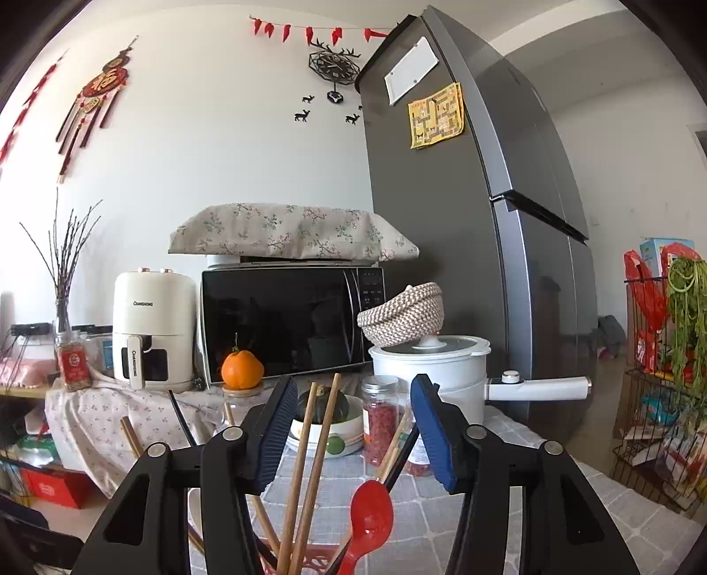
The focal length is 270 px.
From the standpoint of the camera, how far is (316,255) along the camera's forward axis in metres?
0.603

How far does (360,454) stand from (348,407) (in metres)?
0.095

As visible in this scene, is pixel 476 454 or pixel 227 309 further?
pixel 227 309

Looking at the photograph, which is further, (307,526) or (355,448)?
(355,448)

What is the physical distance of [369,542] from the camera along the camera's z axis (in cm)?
9.6

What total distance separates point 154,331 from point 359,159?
3.315 ft

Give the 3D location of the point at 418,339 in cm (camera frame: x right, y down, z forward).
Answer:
(12.0, 5.3, 51.1)

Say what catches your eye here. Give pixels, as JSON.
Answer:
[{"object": "black antlered clock", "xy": [334, 66]}]

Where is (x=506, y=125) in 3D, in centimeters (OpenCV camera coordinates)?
(42.2, -52.0, 54.3)

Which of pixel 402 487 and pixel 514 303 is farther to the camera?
pixel 514 303

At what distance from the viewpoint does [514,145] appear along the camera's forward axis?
1.797 feet

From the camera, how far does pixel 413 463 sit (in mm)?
353

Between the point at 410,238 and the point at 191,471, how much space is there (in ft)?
2.872

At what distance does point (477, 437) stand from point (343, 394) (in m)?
0.440

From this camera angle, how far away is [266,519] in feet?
0.451

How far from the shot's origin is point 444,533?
0.721 ft

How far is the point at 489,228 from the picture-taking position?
23.08 inches

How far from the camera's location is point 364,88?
1016mm
